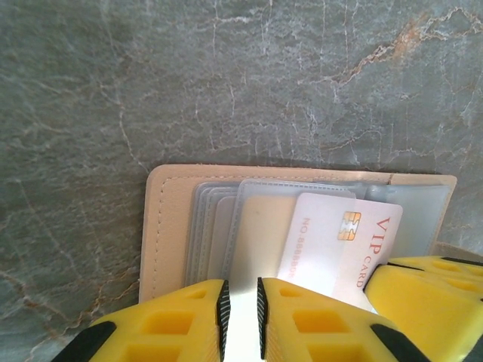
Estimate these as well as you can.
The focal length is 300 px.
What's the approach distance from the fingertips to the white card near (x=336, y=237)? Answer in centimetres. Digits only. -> 2.6
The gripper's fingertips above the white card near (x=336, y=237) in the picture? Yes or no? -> No.
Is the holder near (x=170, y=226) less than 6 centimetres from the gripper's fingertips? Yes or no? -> Yes.
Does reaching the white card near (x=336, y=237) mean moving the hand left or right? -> right
